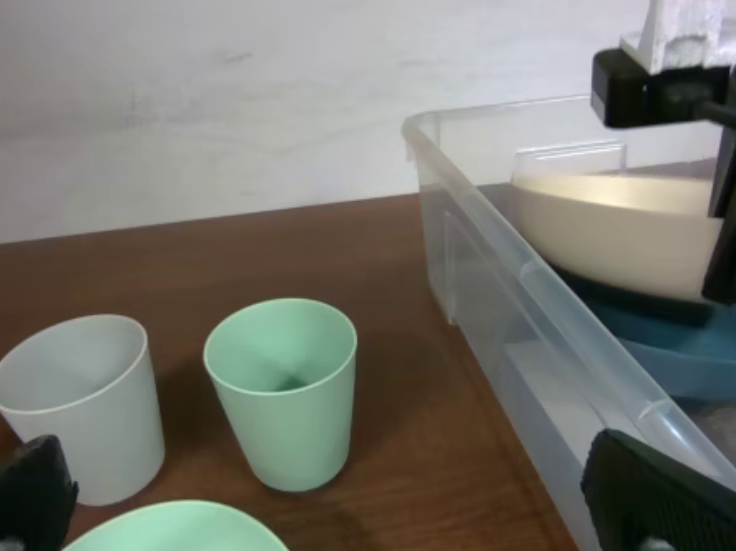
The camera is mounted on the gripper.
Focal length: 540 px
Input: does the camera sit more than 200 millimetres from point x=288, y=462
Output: yes
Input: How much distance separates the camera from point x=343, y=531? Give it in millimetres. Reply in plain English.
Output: Point x=343, y=531 has a depth from the camera of 270 millimetres.
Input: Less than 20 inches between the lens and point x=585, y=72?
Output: no
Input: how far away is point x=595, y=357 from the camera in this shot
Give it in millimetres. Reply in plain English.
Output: From the viewpoint of this photo, point x=595, y=357 is 173 millimetres away.
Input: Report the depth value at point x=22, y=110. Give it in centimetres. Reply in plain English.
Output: From where the picture was taken, point x=22, y=110 is about 53.3 centimetres away.
